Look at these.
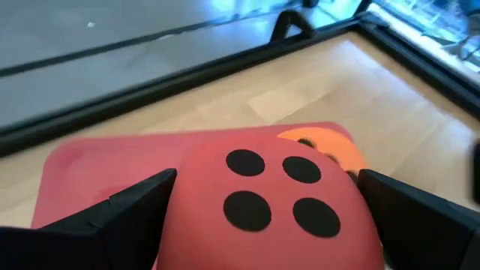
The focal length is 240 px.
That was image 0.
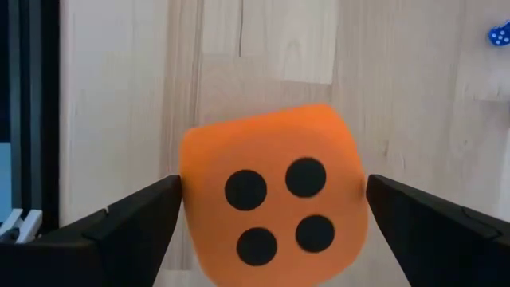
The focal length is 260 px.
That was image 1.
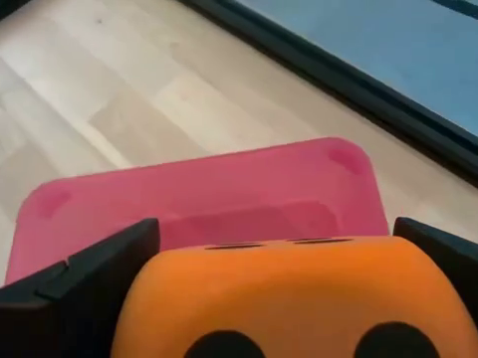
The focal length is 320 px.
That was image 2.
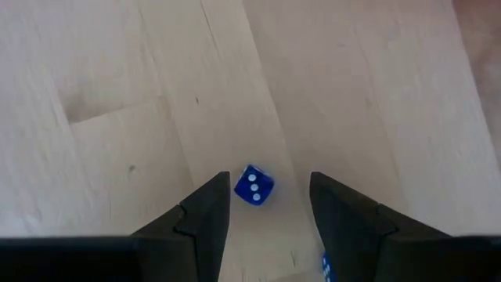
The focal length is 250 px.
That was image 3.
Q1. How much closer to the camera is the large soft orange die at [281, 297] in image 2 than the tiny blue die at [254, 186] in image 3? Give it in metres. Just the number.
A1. 0.045

